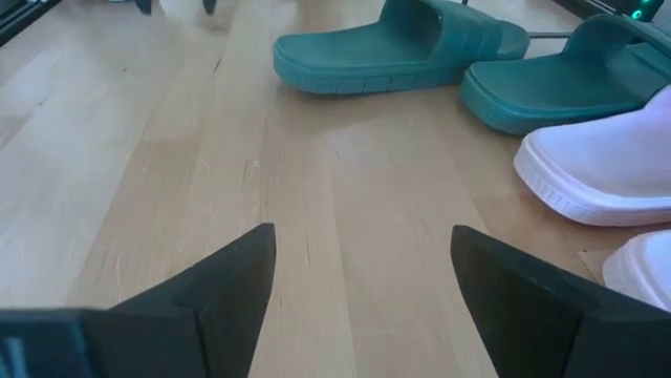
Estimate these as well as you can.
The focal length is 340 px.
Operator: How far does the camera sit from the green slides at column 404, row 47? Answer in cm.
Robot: 32 cm
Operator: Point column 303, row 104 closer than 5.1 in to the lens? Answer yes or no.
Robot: no
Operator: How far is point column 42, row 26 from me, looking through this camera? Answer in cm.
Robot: 40 cm
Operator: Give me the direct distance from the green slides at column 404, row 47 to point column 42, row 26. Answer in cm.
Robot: 42 cm
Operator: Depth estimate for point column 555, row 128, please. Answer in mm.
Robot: 239 mm
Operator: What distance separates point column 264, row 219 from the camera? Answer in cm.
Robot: 22 cm
